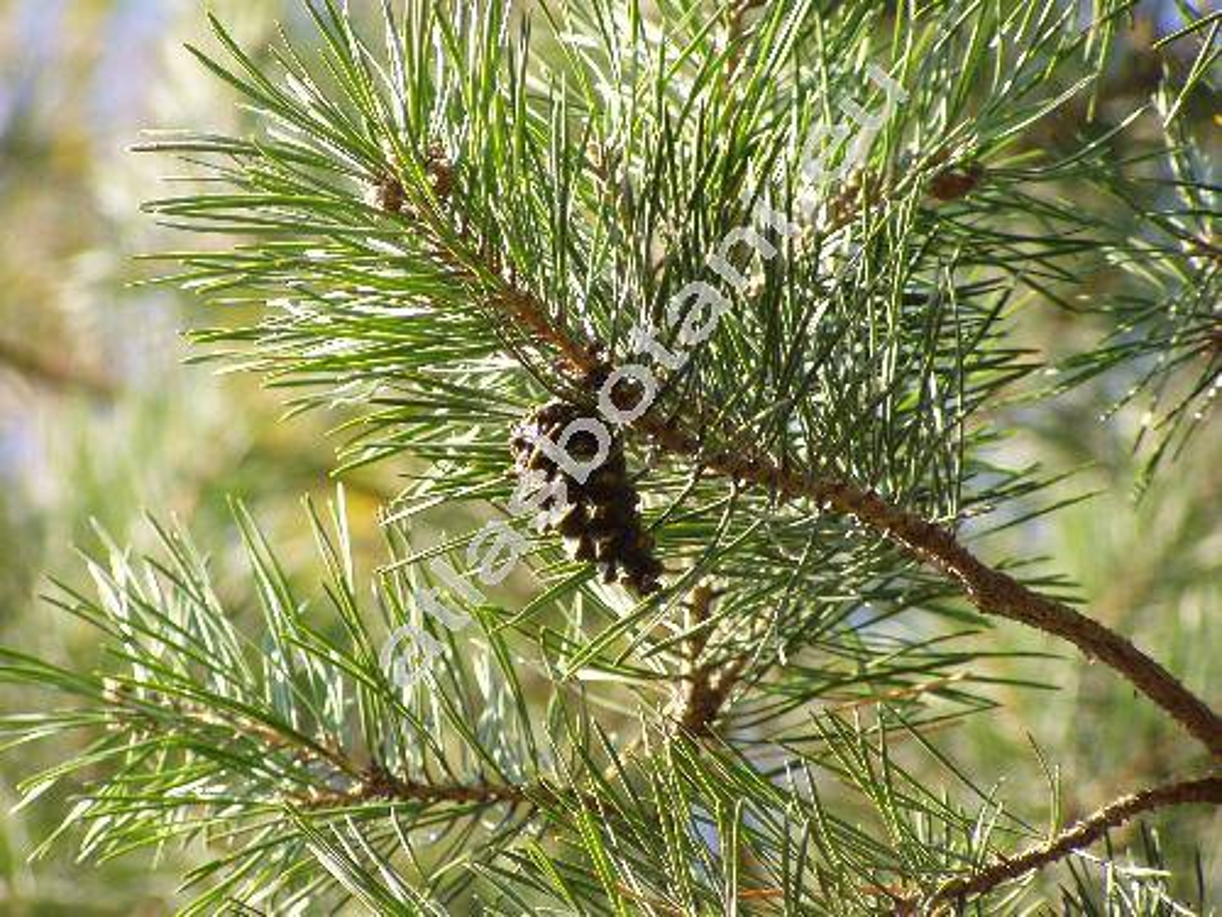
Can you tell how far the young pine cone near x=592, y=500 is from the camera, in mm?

Approximately 536 millimetres.

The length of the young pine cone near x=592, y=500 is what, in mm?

I'd guess 42 millimetres.

